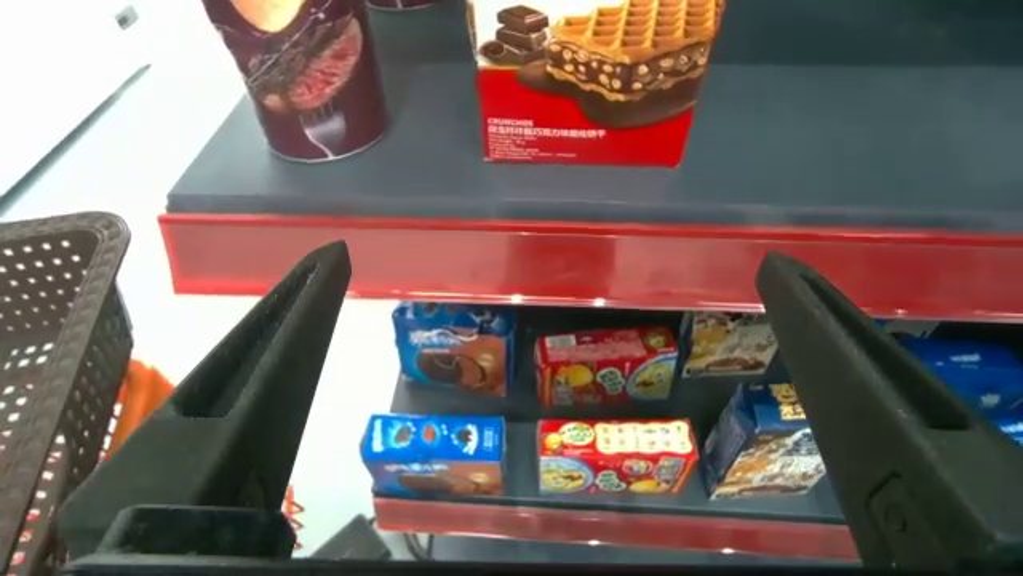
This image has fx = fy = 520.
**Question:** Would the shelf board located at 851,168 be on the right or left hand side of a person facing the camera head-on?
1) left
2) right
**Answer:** 1)

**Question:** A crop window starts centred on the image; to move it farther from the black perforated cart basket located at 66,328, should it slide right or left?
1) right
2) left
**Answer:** 1)

